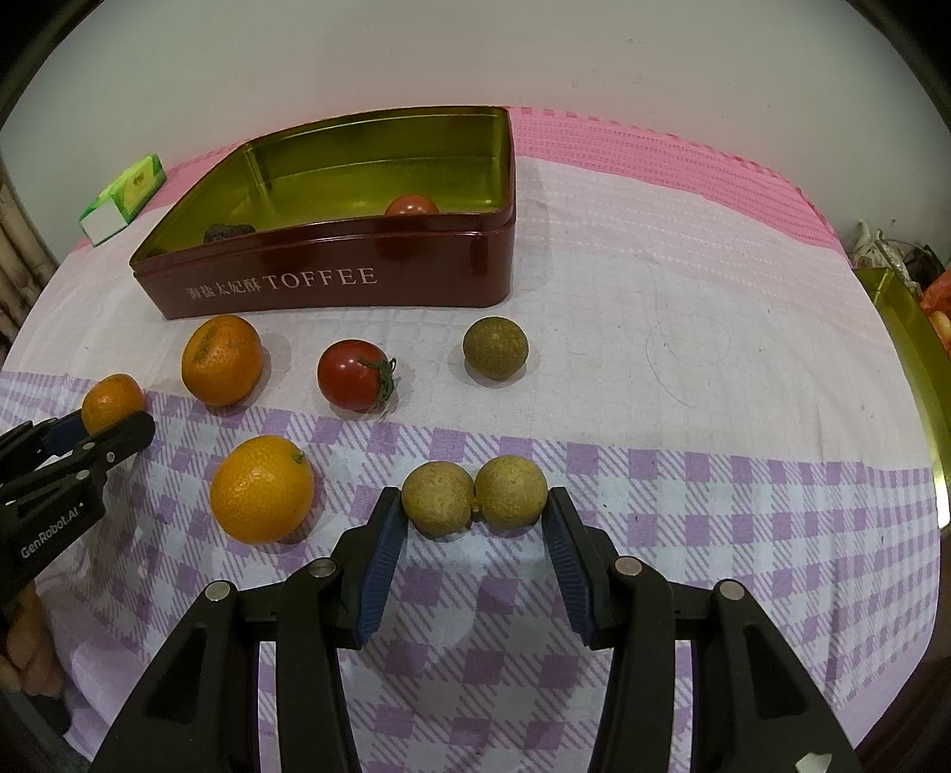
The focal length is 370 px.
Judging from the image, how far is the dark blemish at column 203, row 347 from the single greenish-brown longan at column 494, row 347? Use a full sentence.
Between the dark blemish and the single greenish-brown longan, the distance is 12.3 centimetres.
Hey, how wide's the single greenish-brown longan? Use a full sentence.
The width across the single greenish-brown longan works out to 2.6 centimetres.
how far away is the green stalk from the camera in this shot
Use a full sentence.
In camera coordinates, the green stalk has a depth of 13.2 centimetres.
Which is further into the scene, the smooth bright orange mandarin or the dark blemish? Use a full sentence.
Of the smooth bright orange mandarin and the dark blemish, the camera is farther from the dark blemish.
